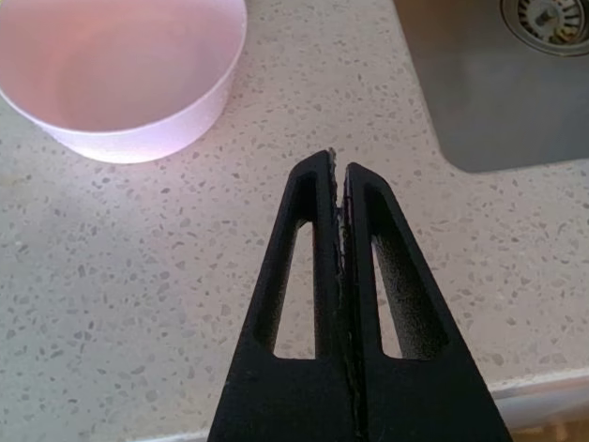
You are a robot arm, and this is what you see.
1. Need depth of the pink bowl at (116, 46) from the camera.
The depth of the pink bowl at (116, 46) is 0.314 m.
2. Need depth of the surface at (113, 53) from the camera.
The depth of the surface at (113, 53) is 0.312 m.
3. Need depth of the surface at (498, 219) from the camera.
The depth of the surface at (498, 219) is 0.291 m.
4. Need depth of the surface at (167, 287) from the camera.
The depth of the surface at (167, 287) is 0.272 m.
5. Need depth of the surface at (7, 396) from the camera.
The depth of the surface at (7, 396) is 0.251 m.
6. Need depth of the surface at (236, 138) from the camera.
The depth of the surface at (236, 138) is 0.304 m.
